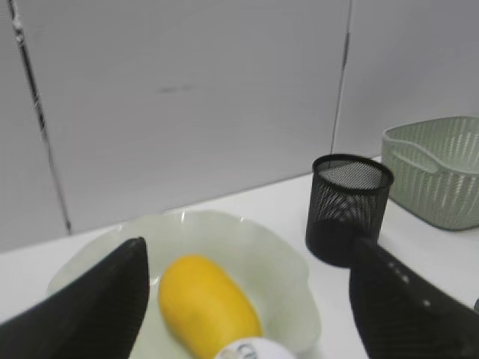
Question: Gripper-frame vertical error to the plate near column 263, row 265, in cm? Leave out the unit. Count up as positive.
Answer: -13.7

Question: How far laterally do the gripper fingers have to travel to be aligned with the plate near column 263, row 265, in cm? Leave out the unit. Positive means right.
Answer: +1.9

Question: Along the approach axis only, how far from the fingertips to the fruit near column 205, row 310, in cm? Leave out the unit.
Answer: 12.3

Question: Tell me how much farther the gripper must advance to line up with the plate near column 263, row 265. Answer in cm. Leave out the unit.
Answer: 19.3

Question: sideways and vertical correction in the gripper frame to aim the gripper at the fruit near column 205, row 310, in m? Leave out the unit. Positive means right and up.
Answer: (-0.029, -0.126)

